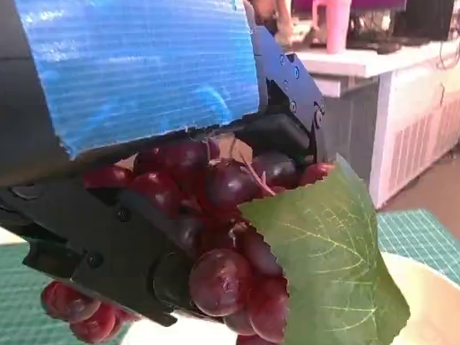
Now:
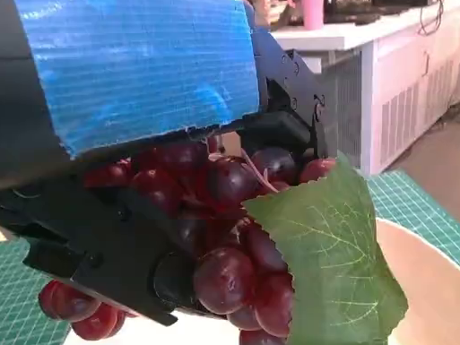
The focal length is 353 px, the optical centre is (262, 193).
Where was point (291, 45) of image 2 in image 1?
[310, 65]
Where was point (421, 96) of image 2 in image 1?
[434, 127]
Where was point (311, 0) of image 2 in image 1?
[336, 24]
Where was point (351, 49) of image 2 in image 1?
[371, 77]
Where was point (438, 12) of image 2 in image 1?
[457, 47]
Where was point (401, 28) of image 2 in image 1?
[420, 60]
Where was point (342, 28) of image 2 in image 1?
[363, 54]
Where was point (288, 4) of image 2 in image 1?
[312, 26]
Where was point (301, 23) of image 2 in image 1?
[324, 46]
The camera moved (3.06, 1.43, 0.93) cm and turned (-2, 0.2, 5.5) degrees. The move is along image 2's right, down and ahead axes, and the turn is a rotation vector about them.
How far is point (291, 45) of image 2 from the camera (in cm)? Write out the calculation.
Same point in image 1: (310, 65)
Lens distortion: small
Without the rotation = (310, 65) rotated by (2, -0.2, -5.5) degrees = (296, 47)
Parallax in x = 296 - 291 = 5 px, too small to triangulate
Depth by eye ≈ 148.5 cm
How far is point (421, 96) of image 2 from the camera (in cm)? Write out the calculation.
Same point in image 1: (434, 127)
Lens distortion: small
Without the rotation = (434, 127) rotated by (2, -0.2, -5.5) degrees = (426, 98)
Parallax in x = 426 - 421 = 5 px, too small to triangulate
Depth by eye ≈ 220.9 cm
